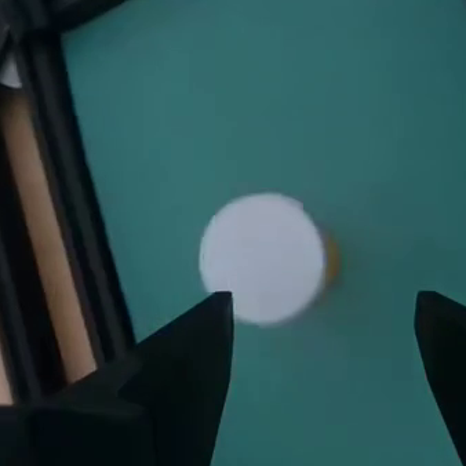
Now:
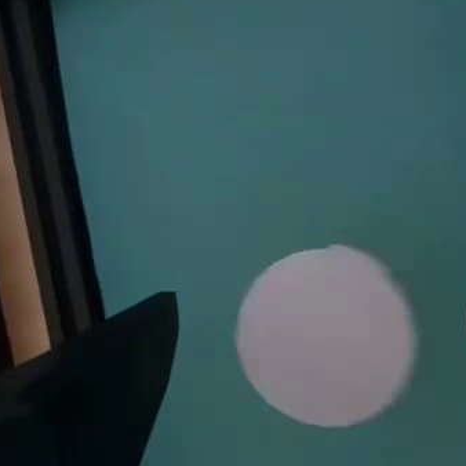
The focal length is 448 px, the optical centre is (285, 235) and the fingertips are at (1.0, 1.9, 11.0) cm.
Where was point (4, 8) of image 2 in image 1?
[29, 58]
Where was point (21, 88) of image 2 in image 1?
[46, 118]
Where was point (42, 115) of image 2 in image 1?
[62, 136]
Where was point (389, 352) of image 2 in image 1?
[305, 262]
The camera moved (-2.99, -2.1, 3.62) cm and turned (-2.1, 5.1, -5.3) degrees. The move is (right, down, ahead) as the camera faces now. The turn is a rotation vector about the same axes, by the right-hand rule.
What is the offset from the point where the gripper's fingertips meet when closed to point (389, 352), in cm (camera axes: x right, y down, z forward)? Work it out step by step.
Same point in image 1: (305, 262)
Lens distortion: small
Without the rotation = (305, 262) rotated by (2.1, -5.1, 5.3) degrees = (263, 245)
Shift in x = 263 - 389 = -126 px
Pixels from centre = 263 - 285 = -22 px
Depth = (focal length * move right - pixels from centre * move ahead) / shift = (448 * (-2.99) - (-22) * 3.62) / (-126) = (-1339.52 - (-79.64)) / (-126) = -1259.88 / (-126) = 10.0 cm
Right of the camera = (x - centre x) * depth / focal length = (389 - 285) * 10.0 / 448 = 2.3 cm
Down from the camera = (y - centre y) * depth / focal length = (352 - 235) * 10.0 / 448 = 2.6 cm
From the fingertips = (right, down, depth) - fingertips = (2.3, 2.6, 10.0) - (1.0, 1.9, 11.0) = (1.3, 0.7, -1.0) cm
If I closed now, would that point be between the fingertips? yes
